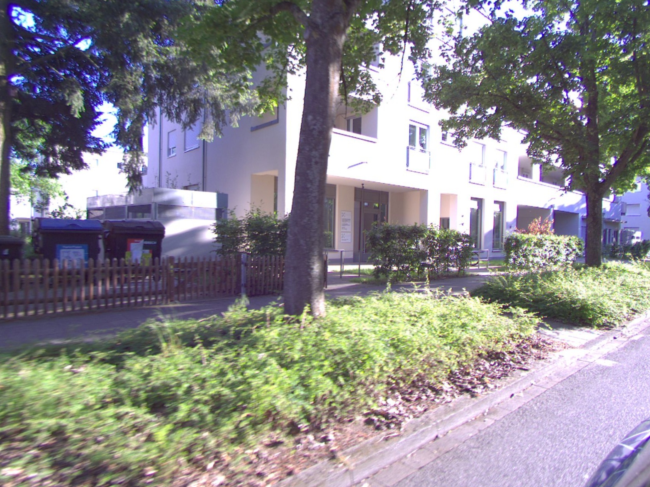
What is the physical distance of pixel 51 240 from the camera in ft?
27.0

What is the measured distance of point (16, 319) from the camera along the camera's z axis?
18.0 feet

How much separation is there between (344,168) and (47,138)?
1099 centimetres

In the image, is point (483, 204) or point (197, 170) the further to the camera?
point (483, 204)

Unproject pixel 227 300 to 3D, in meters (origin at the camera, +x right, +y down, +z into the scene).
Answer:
(-1.84, 1.04, 7.67)

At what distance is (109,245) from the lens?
924 cm

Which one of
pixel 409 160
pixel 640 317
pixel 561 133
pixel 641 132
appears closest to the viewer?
pixel 640 317

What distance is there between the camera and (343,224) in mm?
19655

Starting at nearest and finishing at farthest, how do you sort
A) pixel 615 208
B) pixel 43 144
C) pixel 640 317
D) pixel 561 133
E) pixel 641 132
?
pixel 640 317 < pixel 561 133 < pixel 641 132 < pixel 43 144 < pixel 615 208

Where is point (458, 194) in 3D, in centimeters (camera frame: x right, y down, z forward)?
(711, -255, 2252)

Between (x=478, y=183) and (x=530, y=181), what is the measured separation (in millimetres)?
7138

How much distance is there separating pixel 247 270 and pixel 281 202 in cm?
637

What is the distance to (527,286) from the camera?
30.9 ft

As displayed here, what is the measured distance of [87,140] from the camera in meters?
16.6

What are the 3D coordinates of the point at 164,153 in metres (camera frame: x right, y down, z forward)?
(-8.92, -4.85, 22.39)

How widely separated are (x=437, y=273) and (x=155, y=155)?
57.3 ft

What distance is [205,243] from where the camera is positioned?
1300cm

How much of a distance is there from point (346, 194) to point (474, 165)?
8.41 meters

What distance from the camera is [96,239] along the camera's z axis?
8844mm

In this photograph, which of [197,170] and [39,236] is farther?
[197,170]

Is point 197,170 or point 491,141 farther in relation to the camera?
point 491,141

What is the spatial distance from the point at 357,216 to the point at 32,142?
1611 cm

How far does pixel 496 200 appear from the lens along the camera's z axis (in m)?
25.7
